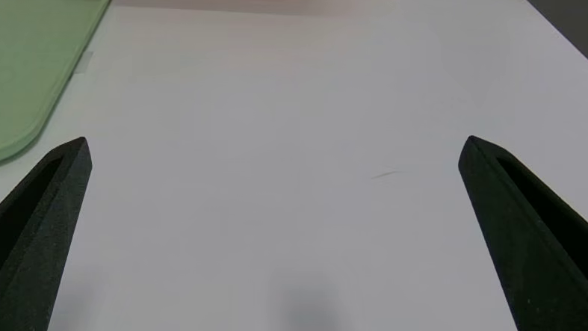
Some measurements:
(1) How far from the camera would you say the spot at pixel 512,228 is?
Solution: 10.1 centimetres
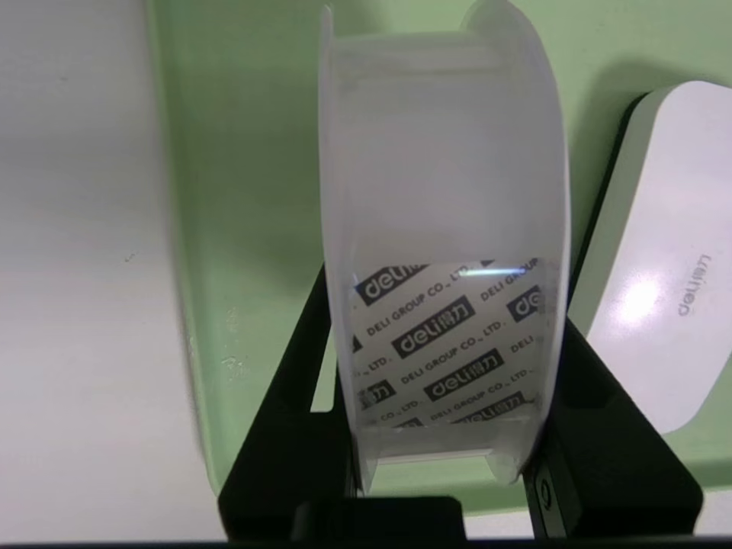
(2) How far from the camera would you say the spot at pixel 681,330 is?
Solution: 17.1 centimetres
